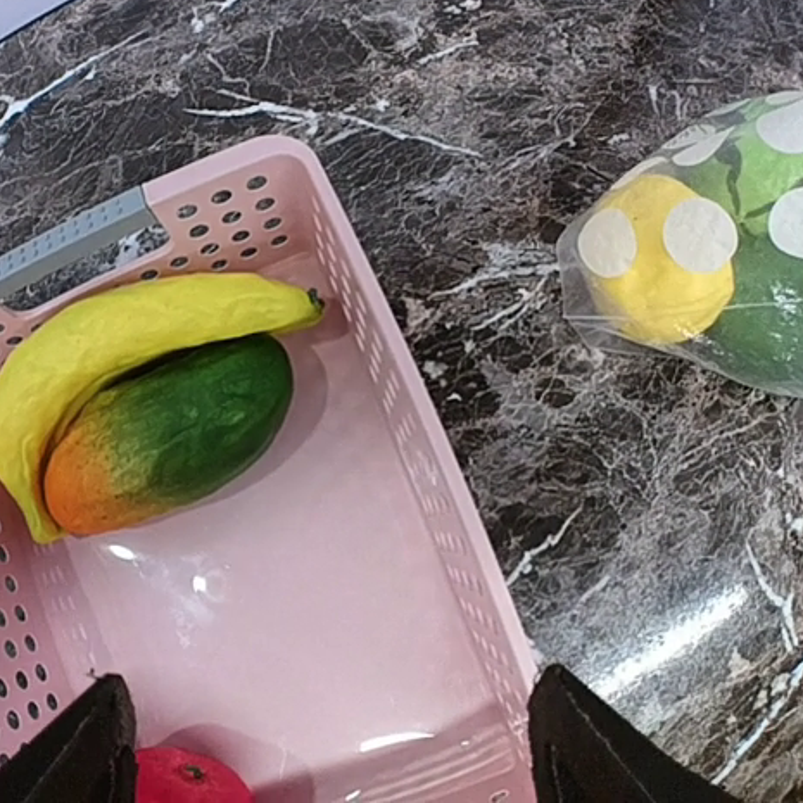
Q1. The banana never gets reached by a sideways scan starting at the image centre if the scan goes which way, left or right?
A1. right

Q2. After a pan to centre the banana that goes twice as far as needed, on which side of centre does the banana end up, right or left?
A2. right

